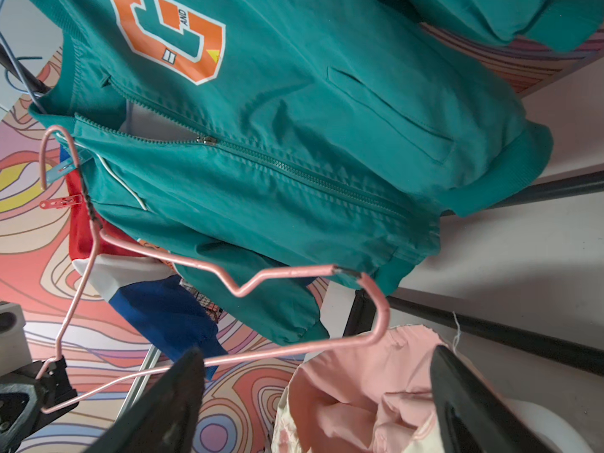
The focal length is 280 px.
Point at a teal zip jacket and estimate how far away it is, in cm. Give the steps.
Position in the image: (359, 129)
Edge pixels: (39, 120), (525, 120)
Apparent size = 525 - 39 = 486 px
True size: about 46.3 cm
Depth = focal length * true size / apparent size = 280 * 46.3 / 486 = 26.7 cm
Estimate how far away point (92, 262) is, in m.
0.387
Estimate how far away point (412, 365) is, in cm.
29.3
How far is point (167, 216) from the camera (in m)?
0.387
